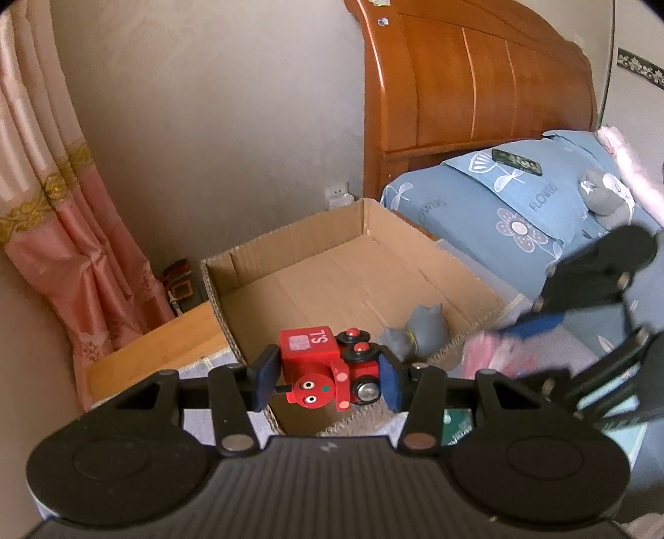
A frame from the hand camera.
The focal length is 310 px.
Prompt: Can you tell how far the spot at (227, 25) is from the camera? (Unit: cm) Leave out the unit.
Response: 51.8

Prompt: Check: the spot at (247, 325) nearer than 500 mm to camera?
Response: Yes.

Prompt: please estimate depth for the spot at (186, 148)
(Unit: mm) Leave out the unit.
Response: 679

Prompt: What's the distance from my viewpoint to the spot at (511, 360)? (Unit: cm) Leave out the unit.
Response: 16.0

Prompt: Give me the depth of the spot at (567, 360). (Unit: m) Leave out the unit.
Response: 0.296

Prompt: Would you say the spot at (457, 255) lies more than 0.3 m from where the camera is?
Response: Yes.

